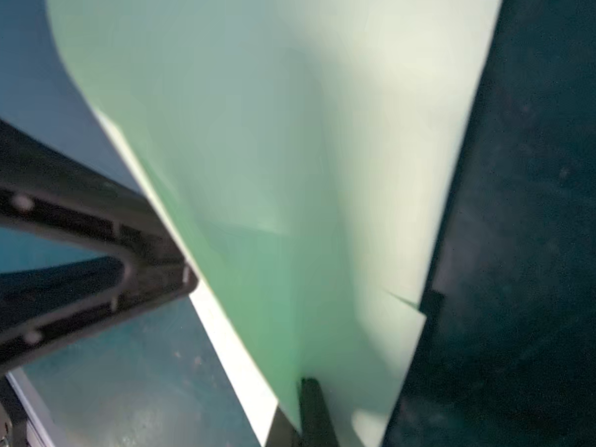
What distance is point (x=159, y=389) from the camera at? Estimated at 14.7 centimetres.
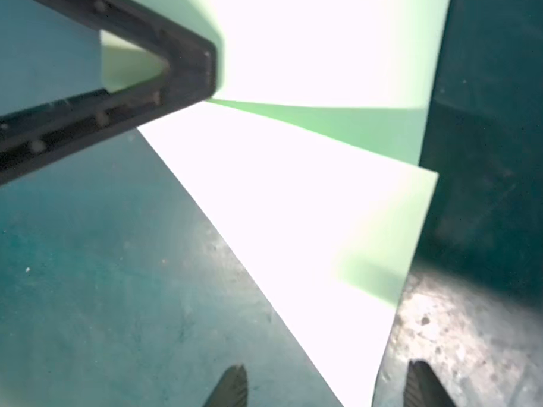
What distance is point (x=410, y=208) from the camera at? Estimated at 12.8 centimetres.
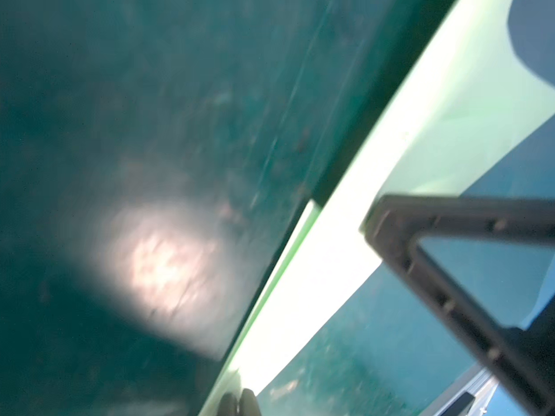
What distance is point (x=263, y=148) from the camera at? Estimated at 7.0 centimetres.
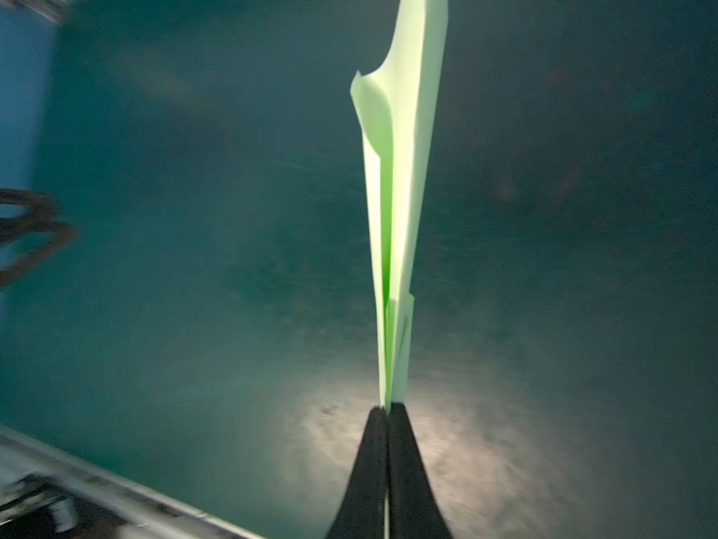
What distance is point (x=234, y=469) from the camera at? Estimated at 34.9 centimetres.
